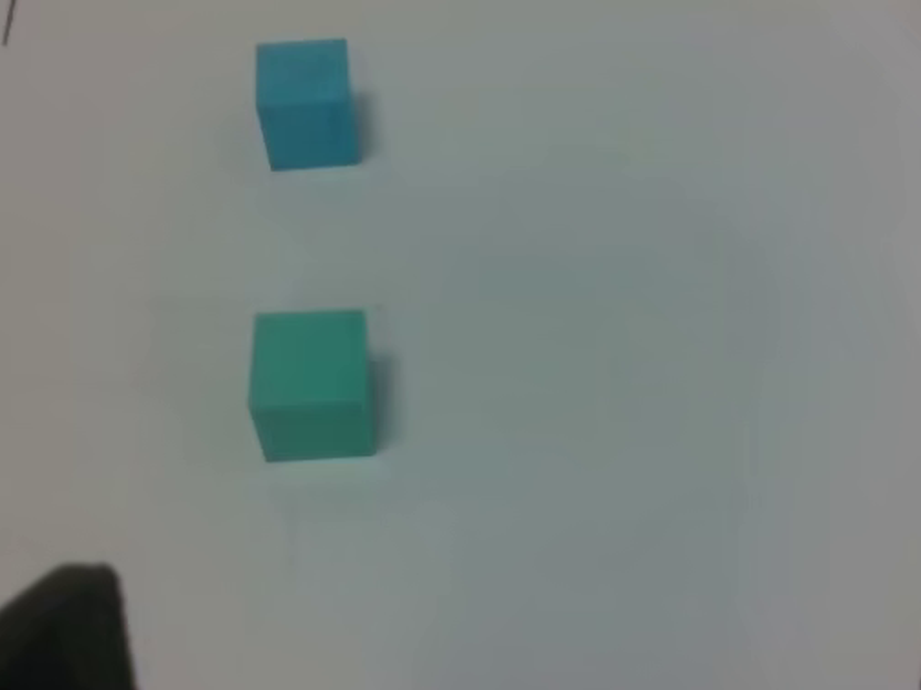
the teal-green cube at (311, 384) width, estimated: 4.2 cm.
the blue cube at (306, 103) or the teal-green cube at (311, 384) nearer camera: The teal-green cube.
measured distance the blue cube at (306, 103) to the teal-green cube at (311, 384): 14.7 cm.
